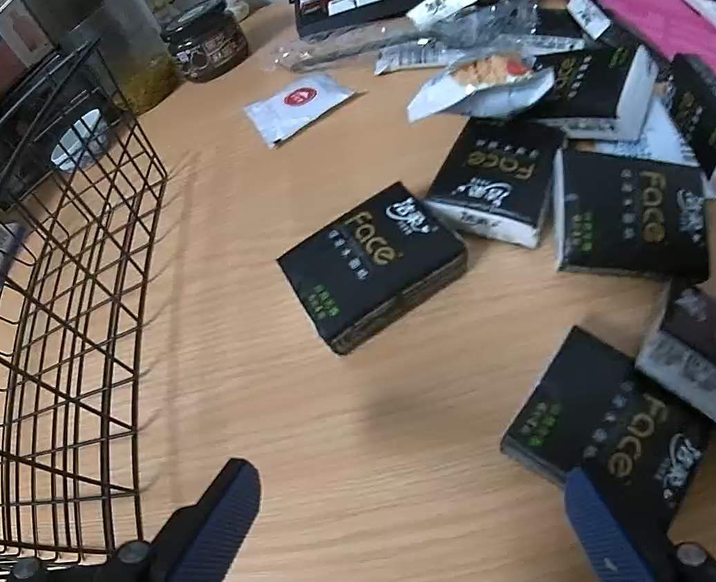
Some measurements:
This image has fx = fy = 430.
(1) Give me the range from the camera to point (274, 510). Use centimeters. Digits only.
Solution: 14.7
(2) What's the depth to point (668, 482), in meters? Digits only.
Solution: 0.092
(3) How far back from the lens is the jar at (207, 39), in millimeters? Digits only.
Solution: 308
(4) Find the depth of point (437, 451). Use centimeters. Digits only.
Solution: 14.0
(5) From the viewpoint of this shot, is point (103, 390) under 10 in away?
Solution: yes
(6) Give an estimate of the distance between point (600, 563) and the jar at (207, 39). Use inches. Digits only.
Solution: 16.3
